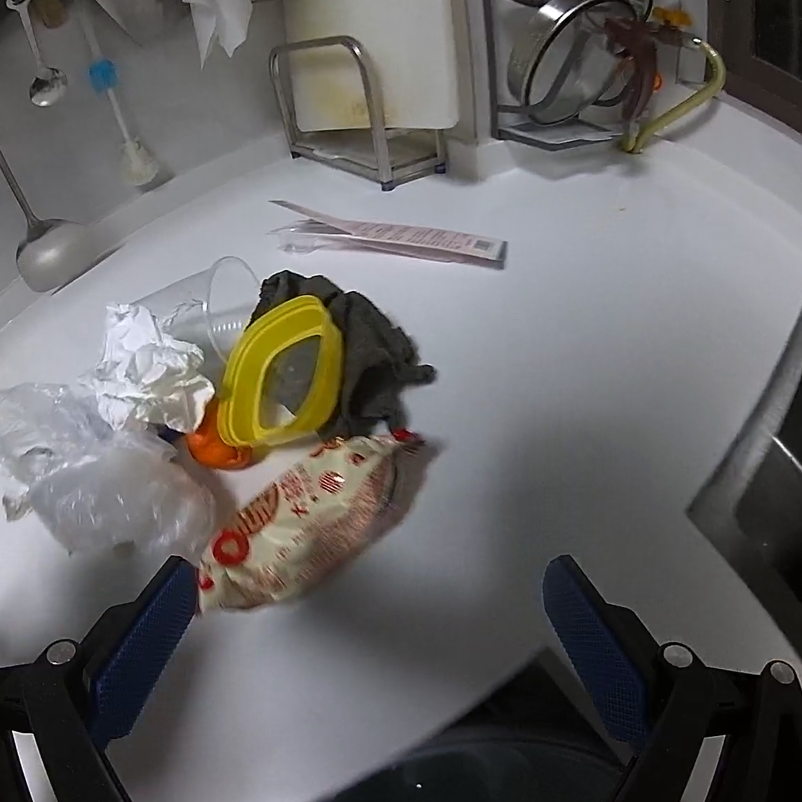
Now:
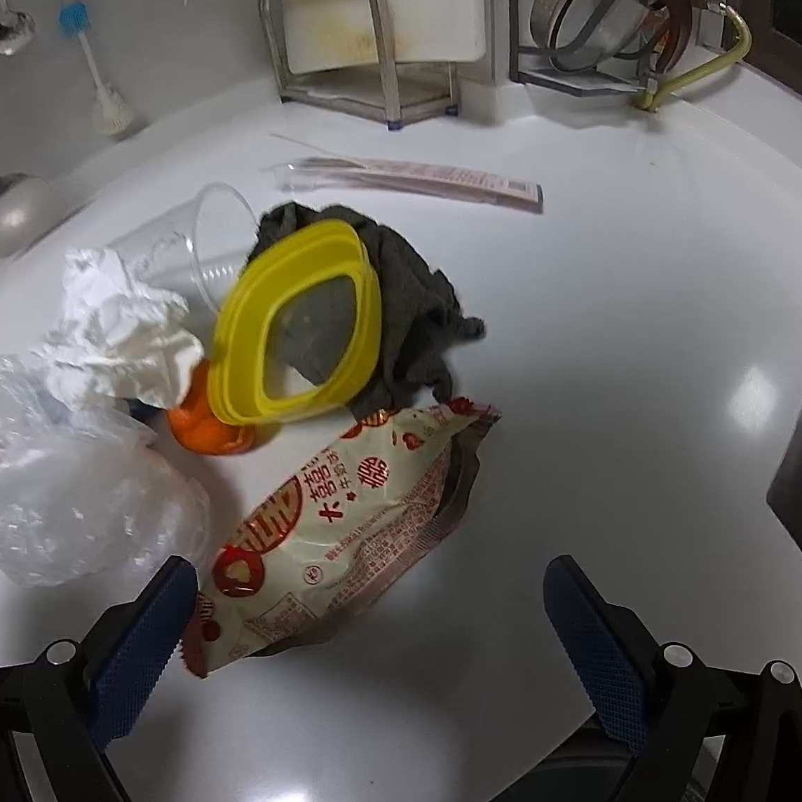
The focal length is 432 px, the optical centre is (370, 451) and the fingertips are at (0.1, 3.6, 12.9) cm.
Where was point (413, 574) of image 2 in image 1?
[360, 558]
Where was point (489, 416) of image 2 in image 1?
[420, 443]
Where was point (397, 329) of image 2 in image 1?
[352, 378]
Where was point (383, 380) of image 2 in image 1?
[342, 415]
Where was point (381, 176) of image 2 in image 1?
[365, 240]
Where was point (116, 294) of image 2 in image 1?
[149, 343]
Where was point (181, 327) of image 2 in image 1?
[198, 372]
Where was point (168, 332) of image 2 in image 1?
[188, 376]
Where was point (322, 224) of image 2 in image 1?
[302, 297]
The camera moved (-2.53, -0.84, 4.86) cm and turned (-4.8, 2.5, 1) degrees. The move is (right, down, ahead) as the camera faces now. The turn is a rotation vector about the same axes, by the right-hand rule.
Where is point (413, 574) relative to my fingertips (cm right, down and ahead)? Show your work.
Same point in image 1: (360, 558)
Lens distortion: small
Without the rotation = (360, 558) rotated by (4.8, -2.5, -1) degrees = (343, 521)
Shift in x = 343 - 413 = -70 px
Pixels from centre = 343 - 370 = -27 px
Depth = (focal length * move right - pixels from centre * move ahead) / shift = (432 * (-2.53) - (-27) * 4.86) / (-70) = (-1092.96 - (-131.22)) / (-70) = -961.74 / (-70) = 13.7 cm
Right of the camera = (x - centre x) * depth / focal length = (413 - 370) * 13.7 / 432 = 1.4 cm
Down from the camera = (y - centre y) * depth / focal length = (574 - 451) * 13.7 / 432 = 3.9 cm
Offset = (right, down, depth) - fingertips = (1.4, 3.9, 13.7) - (0.1, 3.6, 12.9) = (1.3, 0.3, 0.8) cm
Between the fingers? maybe
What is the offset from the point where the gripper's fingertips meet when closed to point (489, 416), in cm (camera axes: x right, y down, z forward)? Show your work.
Same point in image 1: (420, 443)
Lens distortion: small
Without the rotation = (420, 443) rotated by (4.8, -2.5, -1) degrees = (401, 406)
Shift in x = 401 - 489 = -88 px
Pixels from centre = 401 - 370 = 31 px
Depth = (focal length * move right - pixels from centre * move ahead) / shift = (432 * (-2.53) - 31 * 4.86) / (-88) = (-1092.96 - 150.66) / (-88) = -1243.62 / (-88) = 14.1 cm
Right of the camera = (x - centre x) * depth / focal length = (489 - 370) * 14.1 / 432 = 3.9 cm
Down from the camera = (y - centre y) * depth / focal length = (416 - 451) * 14.1 / 432 = -1.1 cm
Offset = (right, down, depth) - fingertips = (3.9, -1.1, 14.1) - (0.1, 3.6, 12.9) = (3.8, -4.7, 1.2) cm
Between the fingers? no
